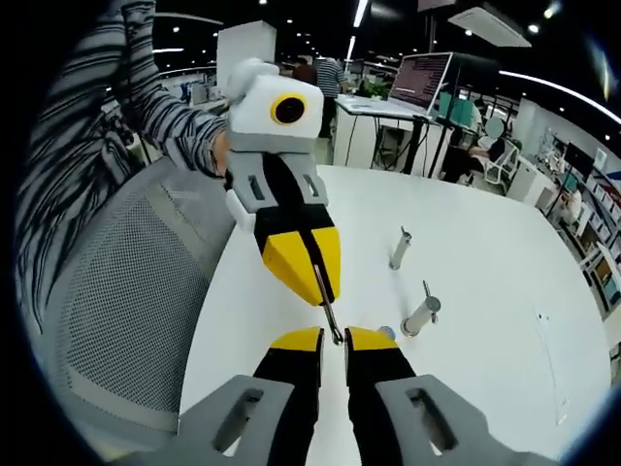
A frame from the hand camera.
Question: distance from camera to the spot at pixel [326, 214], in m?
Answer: 0.146

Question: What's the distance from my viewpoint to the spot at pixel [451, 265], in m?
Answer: 0.301

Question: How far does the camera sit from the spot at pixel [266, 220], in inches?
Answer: 4.7

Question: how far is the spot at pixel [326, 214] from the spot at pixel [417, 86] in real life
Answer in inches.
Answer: 26.6

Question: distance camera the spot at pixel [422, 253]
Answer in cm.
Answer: 31.8

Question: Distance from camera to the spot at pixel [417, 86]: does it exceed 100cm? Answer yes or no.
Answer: no

